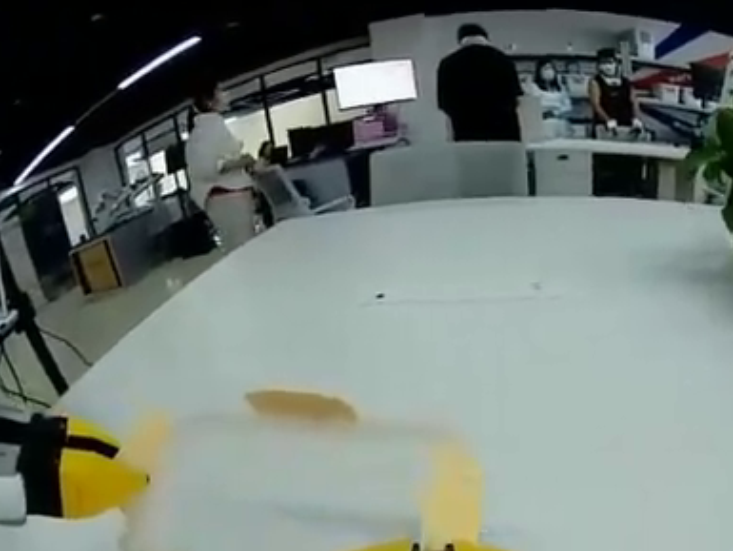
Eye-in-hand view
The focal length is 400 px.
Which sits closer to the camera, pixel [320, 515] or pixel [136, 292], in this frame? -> pixel [320, 515]
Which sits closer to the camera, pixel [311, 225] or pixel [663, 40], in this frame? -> pixel [311, 225]
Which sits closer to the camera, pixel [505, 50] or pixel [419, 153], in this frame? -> pixel [419, 153]
